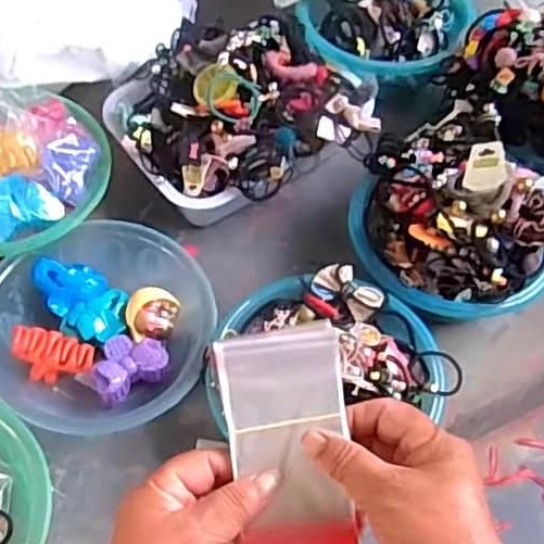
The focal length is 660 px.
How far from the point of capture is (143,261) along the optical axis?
2.455 ft

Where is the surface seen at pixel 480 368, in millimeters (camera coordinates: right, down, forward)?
(230, 113, 751)

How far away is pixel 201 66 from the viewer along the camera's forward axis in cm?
78.2

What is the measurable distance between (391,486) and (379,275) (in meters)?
0.424

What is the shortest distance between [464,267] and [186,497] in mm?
466

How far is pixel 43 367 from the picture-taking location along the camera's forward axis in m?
0.669

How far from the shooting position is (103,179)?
760mm

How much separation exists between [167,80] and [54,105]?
0.441 ft

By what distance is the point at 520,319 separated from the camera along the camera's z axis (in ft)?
2.578

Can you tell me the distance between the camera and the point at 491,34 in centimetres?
84.6

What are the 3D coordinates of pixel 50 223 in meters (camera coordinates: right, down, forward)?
(-0.242, -0.048, 0.724)

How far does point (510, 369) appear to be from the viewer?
75.0cm

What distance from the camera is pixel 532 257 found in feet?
2.450

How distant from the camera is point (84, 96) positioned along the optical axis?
0.892 metres

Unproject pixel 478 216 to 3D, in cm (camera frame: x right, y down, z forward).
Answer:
(20.6, -4.9, 70.6)
